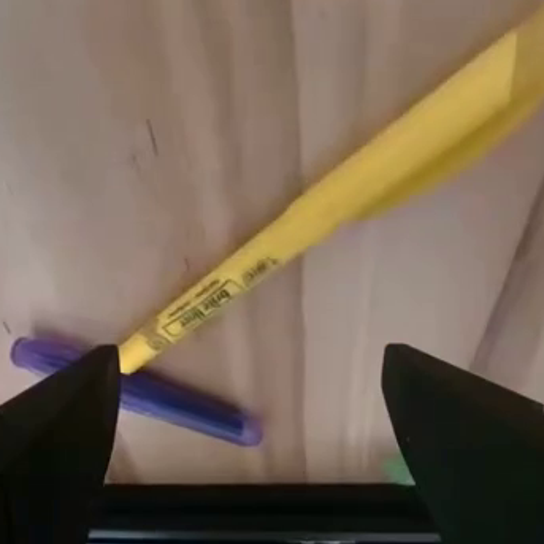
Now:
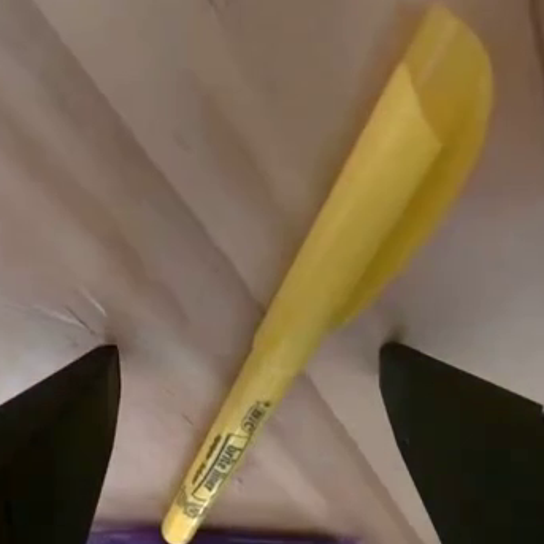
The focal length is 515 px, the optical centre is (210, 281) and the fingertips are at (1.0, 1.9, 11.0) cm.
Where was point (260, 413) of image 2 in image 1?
[265, 268]
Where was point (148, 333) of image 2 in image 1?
[201, 169]
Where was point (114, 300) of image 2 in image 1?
[192, 132]
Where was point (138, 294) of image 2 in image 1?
[215, 136]
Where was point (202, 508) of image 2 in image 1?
[167, 342]
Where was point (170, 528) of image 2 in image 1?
[125, 356]
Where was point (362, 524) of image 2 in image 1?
[270, 405]
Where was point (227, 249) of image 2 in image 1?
[303, 128]
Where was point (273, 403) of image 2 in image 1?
[279, 263]
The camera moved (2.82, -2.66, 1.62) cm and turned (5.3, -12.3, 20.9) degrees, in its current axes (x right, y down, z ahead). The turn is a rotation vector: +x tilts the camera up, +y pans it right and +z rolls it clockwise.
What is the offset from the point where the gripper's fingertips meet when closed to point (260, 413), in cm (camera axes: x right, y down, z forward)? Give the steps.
Same point in image 1: (265, 268)
Lens distortion: small
With the camera's turn undone = (265, 268) rotated by (-5.3, 12.3, -20.9) degrees = (379, 275)
Disparity in y = 275 - 413 = -138 px
Pixels from centre = 275 - 281 = -6 px
Depth = (focal length * move down - pixels from centre * move ahead) / disparity = (515 * (-2.66) - (-6) * 1.62) / (-138) = (-1369.9 - (-9.72)) / (-138) = -1360.18 / (-138) = 9.9 cm
Right of the camera = (x - centre x) * depth / focal length = (260 - 210) * 9.9 / 515 = 1.0 cm
Down from the camera = (y - centre y) * depth / focal length = (413 - 281) * 9.9 / 515 = 2.5 cm
From the fingertips = (right, down, depth) - fingertips = (1.0, 2.5, 9.9) - (1.0, 1.9, 11.0) = (0.0, 0.6, -1.1) cm
Between the fingers? yes
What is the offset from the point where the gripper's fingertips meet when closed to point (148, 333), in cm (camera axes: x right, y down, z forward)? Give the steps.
Same point in image 1: (201, 169)
Lens distortion: small
With the camera's turn undone = (201, 169) rotated by (-5.3, 12.3, -20.9) degrees = (279, 207)
Disparity in x = 279 - 148 = 131 px
Pixels from centre = 279 - 210 = 69 px
Depth = (focal length * move right - pixels from centre * move ahead) / disparity = (515 * 2.82 - 69 * 1.62) / 131 = (1452.3 - 111.78) / 131 = 1340.52 / 131 = 10.2 cm
Right of the camera = (x - centre x) * depth / focal length = (148 - 210) * 10.2 / 515 = -1.2 cm
Down from the camera = (y - centre y) * depth / focal length = (333 - 281) * 10.2 / 515 = 1.0 cm
From the fingertips = (right, down, depth) - fingertips = (-1.2, 1.0, 10.2) - (1.0, 1.9, 11.0) = (-2.2, -0.9, -0.8) cm
Between the fingers? maybe
